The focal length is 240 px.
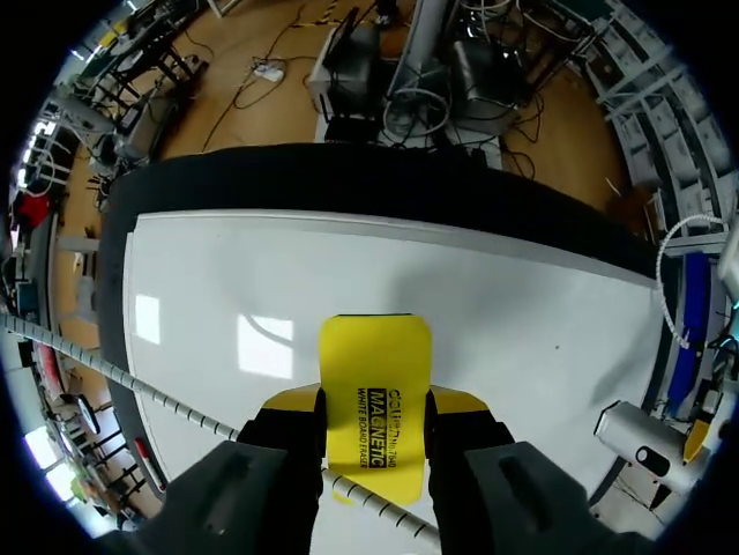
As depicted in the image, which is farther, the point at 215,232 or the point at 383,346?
the point at 215,232

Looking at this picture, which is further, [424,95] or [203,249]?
[424,95]

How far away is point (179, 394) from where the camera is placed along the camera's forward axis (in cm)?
19.2

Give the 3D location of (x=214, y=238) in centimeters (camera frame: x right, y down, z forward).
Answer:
(-15.3, -4.2, 19.2)

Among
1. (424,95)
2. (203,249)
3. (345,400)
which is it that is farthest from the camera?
(424,95)

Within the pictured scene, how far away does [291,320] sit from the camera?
194 mm

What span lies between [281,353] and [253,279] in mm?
68

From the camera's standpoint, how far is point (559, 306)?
19.8cm

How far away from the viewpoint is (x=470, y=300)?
196 mm

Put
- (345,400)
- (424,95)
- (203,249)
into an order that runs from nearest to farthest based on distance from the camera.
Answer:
(345,400)
(203,249)
(424,95)

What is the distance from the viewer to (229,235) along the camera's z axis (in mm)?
192

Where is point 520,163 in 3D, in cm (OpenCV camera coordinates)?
(71.5, -59.0, 94.4)

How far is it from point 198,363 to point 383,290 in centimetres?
20.5

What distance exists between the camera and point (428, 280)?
195 mm

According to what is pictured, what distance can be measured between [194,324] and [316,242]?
6.00 inches

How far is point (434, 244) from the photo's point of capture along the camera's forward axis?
7.67 inches

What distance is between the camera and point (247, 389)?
194 millimetres

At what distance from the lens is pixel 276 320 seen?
0.636 feet

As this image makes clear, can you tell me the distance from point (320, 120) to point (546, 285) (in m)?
1.11

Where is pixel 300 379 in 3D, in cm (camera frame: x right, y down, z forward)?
(-6.5, 8.4, 19.5)

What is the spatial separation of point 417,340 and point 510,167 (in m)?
1.21

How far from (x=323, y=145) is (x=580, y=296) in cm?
30.9

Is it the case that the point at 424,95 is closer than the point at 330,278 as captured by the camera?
No
